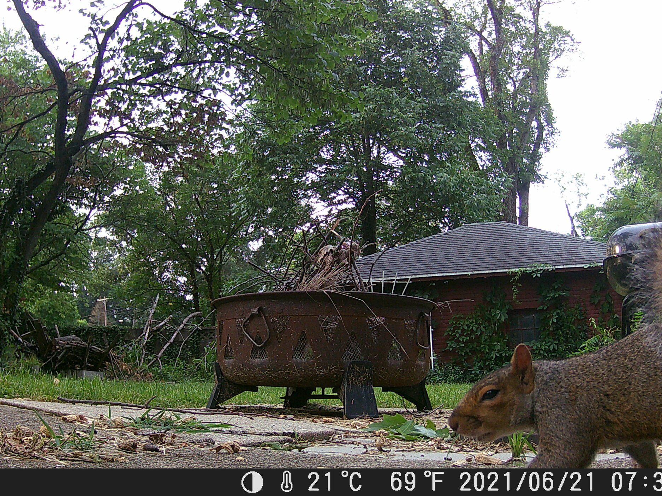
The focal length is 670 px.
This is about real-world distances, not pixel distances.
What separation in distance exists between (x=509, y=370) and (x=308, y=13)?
29.5 feet

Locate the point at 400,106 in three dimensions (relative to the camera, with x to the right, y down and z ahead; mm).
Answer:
(2471, -5004, 23472)

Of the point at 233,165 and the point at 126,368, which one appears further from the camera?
the point at 233,165

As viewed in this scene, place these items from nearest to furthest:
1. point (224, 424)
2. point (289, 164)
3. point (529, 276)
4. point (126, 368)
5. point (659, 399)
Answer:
point (659, 399) < point (224, 424) < point (126, 368) < point (529, 276) < point (289, 164)

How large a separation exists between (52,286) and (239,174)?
26.6 ft

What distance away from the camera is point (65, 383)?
7.83m

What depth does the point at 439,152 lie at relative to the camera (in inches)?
950

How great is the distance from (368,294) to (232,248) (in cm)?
2459

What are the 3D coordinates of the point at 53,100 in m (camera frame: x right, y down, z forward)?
(-7.69, -4.10, 18.90)

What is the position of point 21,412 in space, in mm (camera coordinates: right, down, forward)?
(-2018, 1077, 4464)

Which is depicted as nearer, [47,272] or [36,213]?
[36,213]

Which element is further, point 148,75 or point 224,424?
point 148,75

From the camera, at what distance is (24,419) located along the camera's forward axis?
4.08 meters

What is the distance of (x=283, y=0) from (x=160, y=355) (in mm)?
5970

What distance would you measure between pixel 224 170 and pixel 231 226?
2.47m

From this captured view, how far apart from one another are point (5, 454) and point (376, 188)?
71.7 ft

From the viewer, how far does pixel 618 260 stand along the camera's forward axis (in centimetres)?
485

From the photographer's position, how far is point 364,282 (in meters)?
6.18

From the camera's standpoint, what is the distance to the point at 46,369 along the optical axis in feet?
44.4

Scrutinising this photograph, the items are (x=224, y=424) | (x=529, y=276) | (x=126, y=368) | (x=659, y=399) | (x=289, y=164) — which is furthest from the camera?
(x=289, y=164)

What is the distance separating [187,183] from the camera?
29.4 metres

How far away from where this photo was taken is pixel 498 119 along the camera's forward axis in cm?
2932

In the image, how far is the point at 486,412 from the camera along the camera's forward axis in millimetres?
2471
